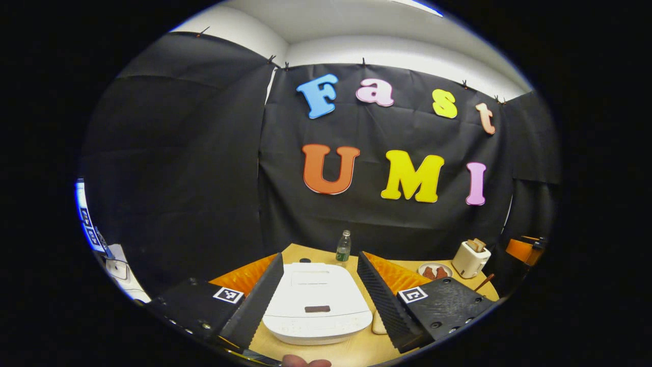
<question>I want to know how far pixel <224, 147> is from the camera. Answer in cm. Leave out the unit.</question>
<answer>66.3</answer>
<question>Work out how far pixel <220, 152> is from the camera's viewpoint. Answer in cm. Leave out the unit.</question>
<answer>64.5</answer>
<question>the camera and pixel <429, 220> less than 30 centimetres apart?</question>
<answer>No</answer>
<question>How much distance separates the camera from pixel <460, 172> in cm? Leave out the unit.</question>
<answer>68.9</answer>
